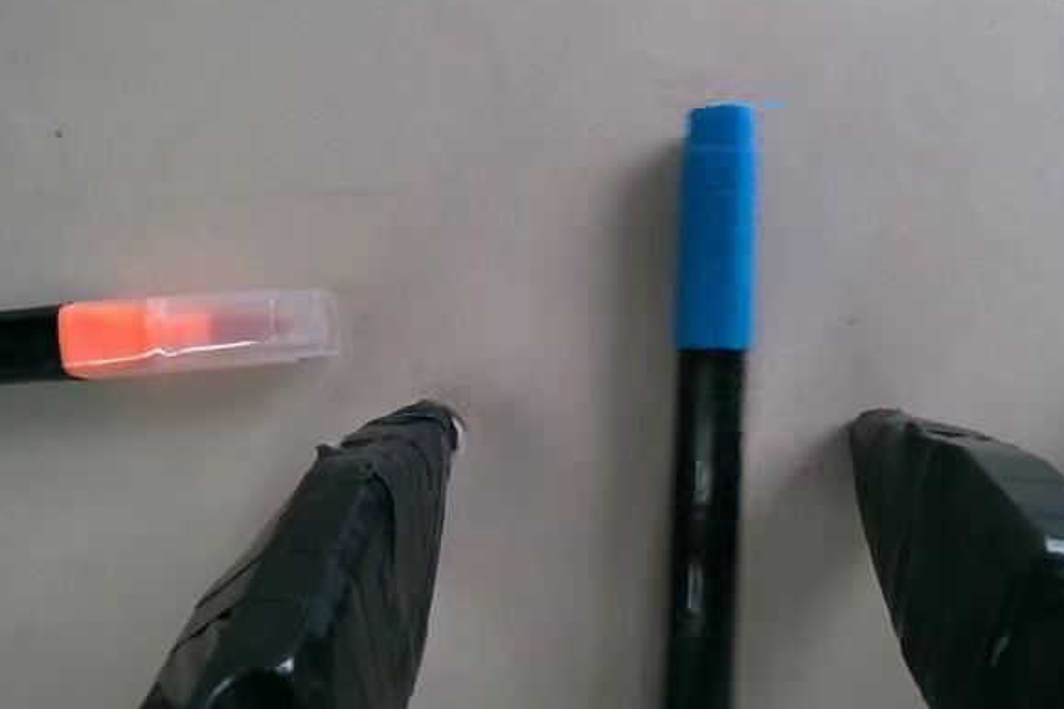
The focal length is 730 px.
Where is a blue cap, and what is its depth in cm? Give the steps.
Location: (717, 243)
Opposite edges: (714, 347), (721, 104)
Apparent size = sqrt((721 - 714)^2 + (347 - 104)^2) = 243 px
True size ≈ 3.3 cm
Depth = focal length * true size / apparent size = 730 * 3.3 / 243 = 9.9 cm
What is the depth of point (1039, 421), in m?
0.099
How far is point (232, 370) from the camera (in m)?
0.101
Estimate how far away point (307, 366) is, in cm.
10.2
